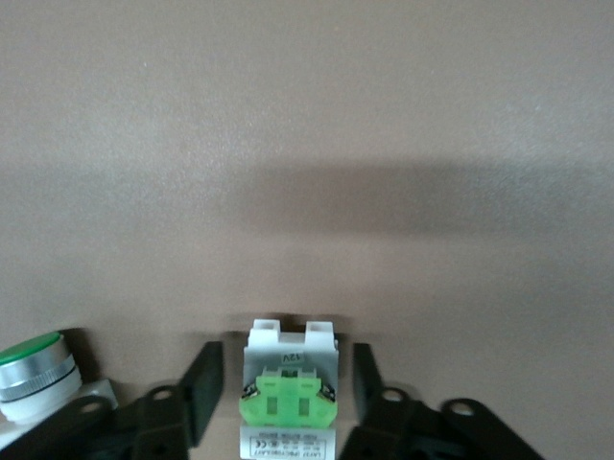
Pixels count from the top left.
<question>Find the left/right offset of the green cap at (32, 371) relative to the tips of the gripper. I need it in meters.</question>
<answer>0.097 meters to the left</answer>
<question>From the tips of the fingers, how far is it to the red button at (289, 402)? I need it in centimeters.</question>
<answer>3.0 centimeters</answer>
